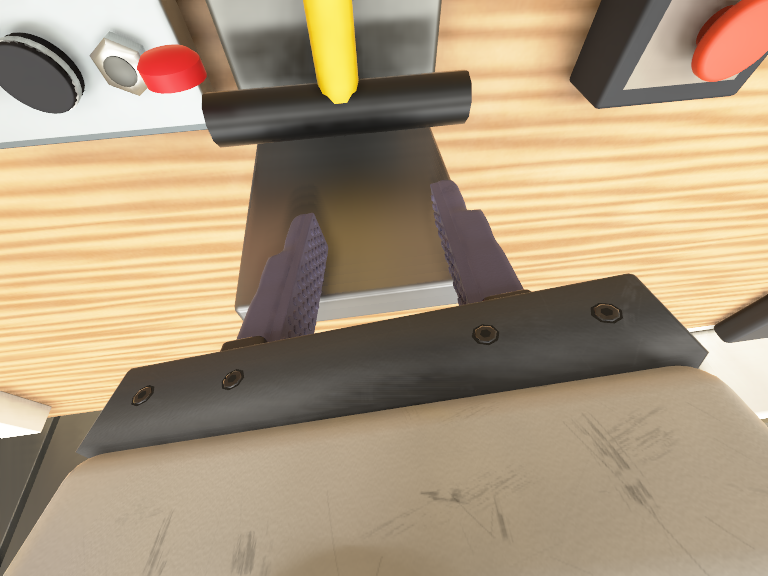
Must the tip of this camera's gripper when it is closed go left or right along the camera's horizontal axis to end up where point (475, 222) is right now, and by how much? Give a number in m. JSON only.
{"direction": "right", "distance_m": 0.034}

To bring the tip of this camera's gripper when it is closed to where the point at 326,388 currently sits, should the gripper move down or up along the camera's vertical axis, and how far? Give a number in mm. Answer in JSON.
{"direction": "down", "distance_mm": 50}

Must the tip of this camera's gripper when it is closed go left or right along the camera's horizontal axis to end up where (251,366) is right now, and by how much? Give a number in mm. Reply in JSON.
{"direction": "left", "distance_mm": 24}

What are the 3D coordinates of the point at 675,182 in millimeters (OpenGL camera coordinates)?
(395, 143, -446)

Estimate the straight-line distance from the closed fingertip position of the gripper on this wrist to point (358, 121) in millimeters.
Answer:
70

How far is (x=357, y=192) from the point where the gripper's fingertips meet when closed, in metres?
0.049

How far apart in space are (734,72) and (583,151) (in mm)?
144

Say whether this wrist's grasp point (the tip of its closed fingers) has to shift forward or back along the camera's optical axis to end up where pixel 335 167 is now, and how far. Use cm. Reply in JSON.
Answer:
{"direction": "forward", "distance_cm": 5.5}

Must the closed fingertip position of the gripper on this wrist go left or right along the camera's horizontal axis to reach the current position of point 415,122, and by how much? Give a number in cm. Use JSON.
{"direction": "right", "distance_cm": 2.2}

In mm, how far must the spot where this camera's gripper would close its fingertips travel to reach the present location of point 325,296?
43

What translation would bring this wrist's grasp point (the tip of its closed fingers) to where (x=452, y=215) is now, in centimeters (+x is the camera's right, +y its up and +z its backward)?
(2.7, -0.7, 3.4)

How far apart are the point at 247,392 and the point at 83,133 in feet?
1.084

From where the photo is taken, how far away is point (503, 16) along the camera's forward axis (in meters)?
0.265

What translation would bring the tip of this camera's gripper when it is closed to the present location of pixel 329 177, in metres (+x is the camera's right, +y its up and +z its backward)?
(-0.029, 0.035, -0.050)

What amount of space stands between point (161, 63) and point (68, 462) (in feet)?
11.963

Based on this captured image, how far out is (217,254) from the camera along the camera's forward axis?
17.40 inches

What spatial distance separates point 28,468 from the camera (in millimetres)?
2522

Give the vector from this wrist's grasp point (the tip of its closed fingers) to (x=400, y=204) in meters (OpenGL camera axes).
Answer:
(0.013, 0.015, -0.035)

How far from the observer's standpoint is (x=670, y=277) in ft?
2.195

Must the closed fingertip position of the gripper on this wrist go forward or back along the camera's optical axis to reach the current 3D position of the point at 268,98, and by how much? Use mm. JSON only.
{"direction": "forward", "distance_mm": 25}
